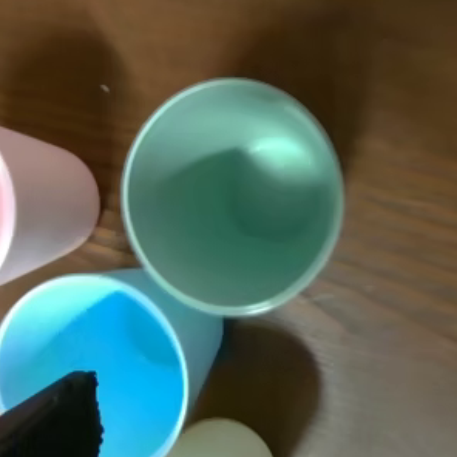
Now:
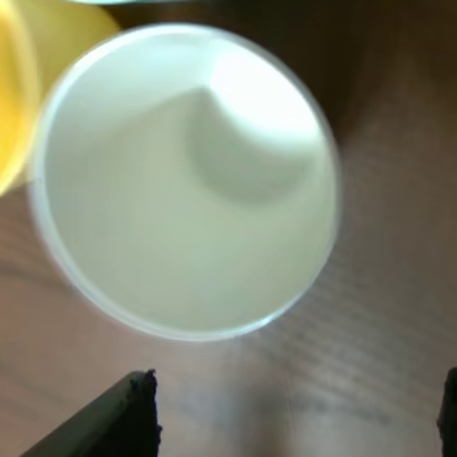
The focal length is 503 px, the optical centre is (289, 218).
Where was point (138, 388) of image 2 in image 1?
on the gripper
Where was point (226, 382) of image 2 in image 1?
out of view
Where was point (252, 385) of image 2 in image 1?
out of view
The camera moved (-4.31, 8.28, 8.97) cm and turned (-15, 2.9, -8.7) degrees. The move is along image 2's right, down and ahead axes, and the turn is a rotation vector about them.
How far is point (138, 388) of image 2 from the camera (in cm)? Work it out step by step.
Match in image 1: it moves with the camera, so can't triangulate
Depth by eye ≈ 8.6 cm
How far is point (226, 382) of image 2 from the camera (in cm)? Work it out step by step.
Match in image 1: out of view, so can't triangulate
Depth by eye ≈ 23.2 cm
